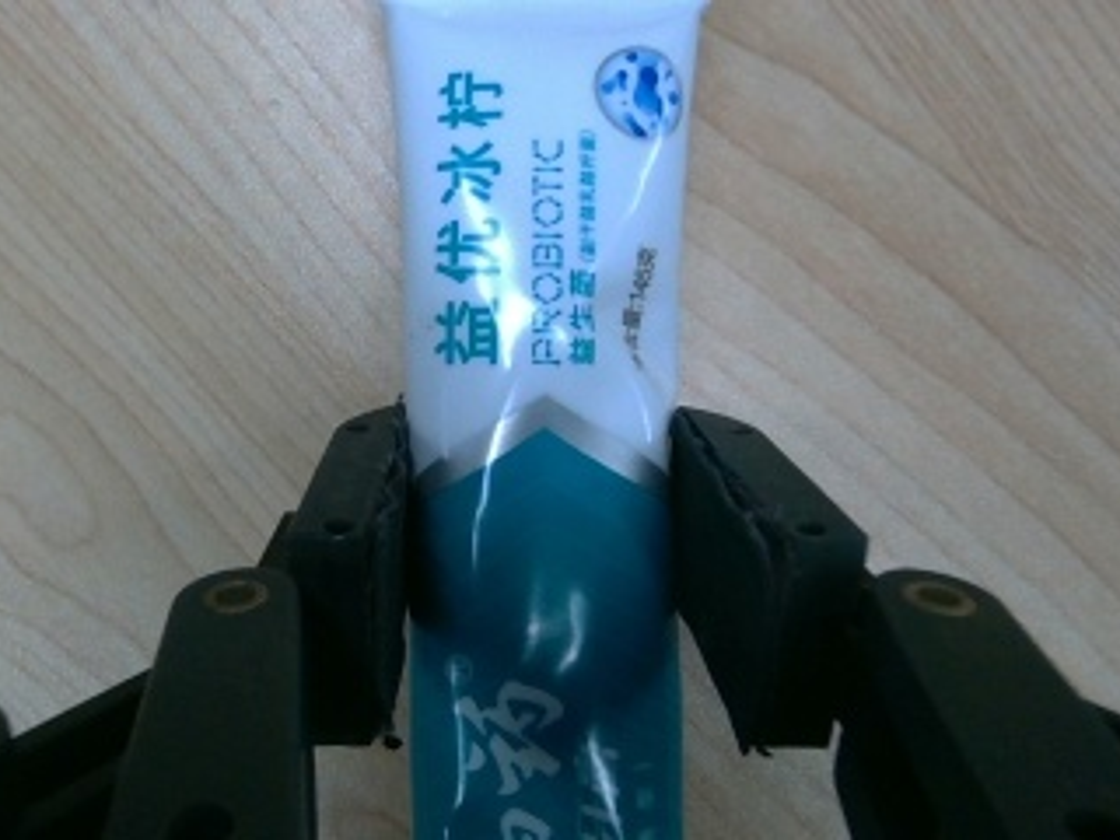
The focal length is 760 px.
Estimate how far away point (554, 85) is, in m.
0.081
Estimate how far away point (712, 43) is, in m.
0.112
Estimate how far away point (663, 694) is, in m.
0.082
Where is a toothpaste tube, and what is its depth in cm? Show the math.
Location: (544, 82)
Edge pixels: (411, 420), (666, 420)
Size in the image = 666 - 411 = 255 px
True size ≈ 2.9 cm
Depth = focal length · true size / size in the image = 760 · 2.9 / 255 = 8.6 cm
